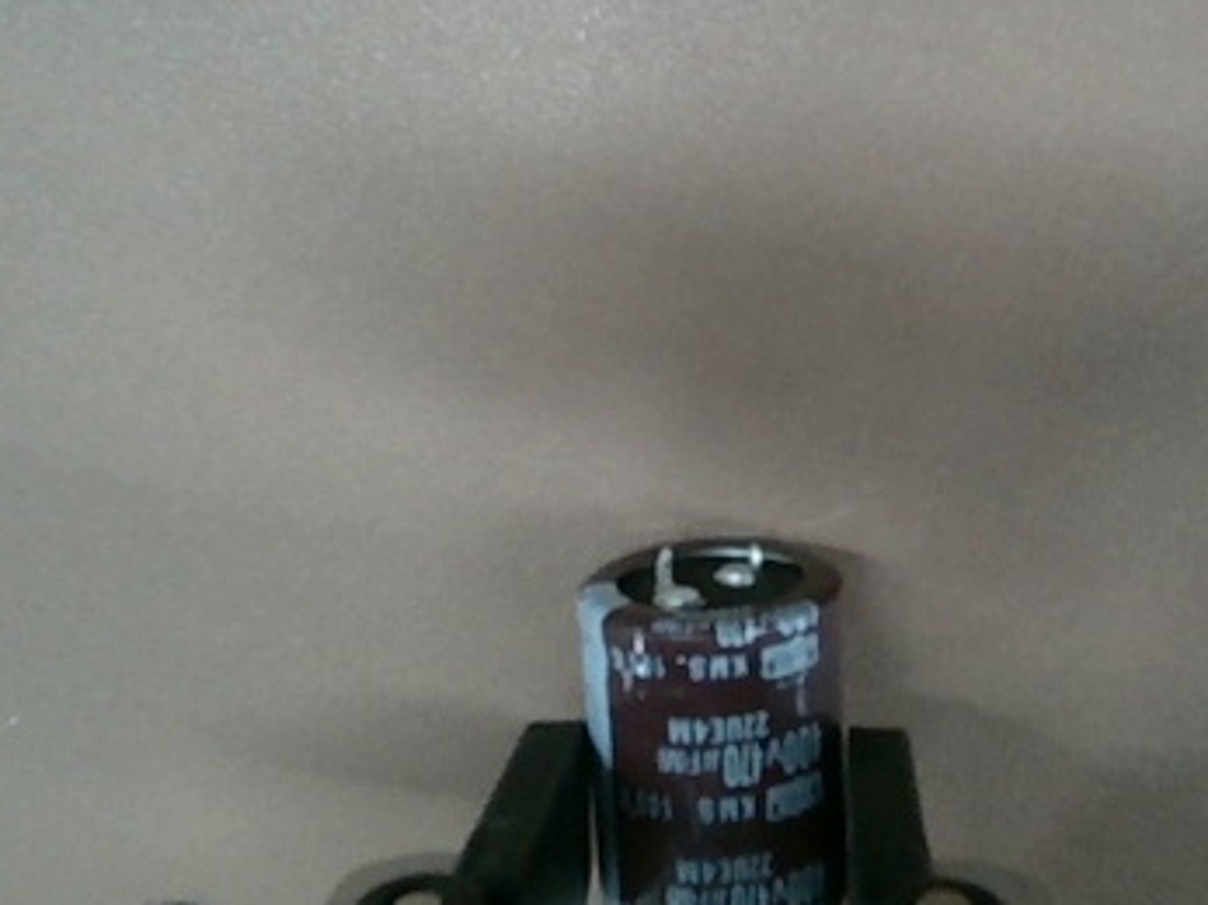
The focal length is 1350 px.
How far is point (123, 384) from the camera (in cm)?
16.7
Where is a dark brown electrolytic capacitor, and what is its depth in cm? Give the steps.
Location: (711, 694)
Endpoints: (597, 780), (840, 774)
Apparent size = sqrt((840 - 597)^2 + (780 - 774)^2) = 243 px
True size: about 2.7 cm
Distance = focal length * true size / apparent size = 1350 * 2.7 / 243 = 15.0 cm
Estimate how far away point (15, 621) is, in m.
0.17
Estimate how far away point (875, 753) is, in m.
0.15
